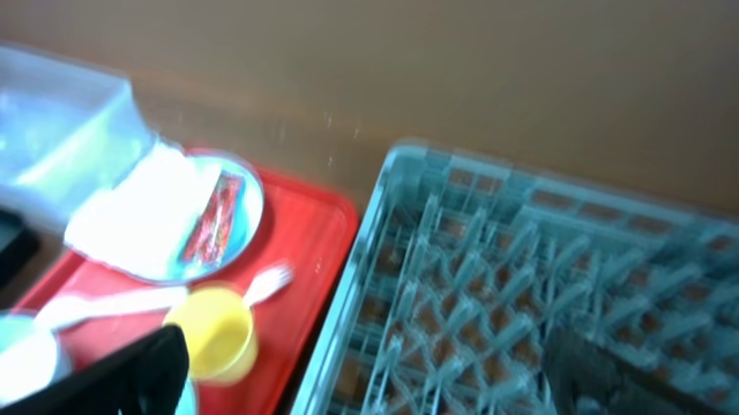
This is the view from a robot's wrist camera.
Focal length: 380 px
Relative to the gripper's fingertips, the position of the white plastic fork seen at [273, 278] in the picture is higher.
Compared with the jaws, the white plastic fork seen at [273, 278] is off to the left.
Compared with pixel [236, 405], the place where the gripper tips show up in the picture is higher.
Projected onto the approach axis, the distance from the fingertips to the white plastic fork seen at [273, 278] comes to 28 centimetres.
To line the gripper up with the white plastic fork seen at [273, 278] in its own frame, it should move 11 centimetres to the left and 18 centimetres down.
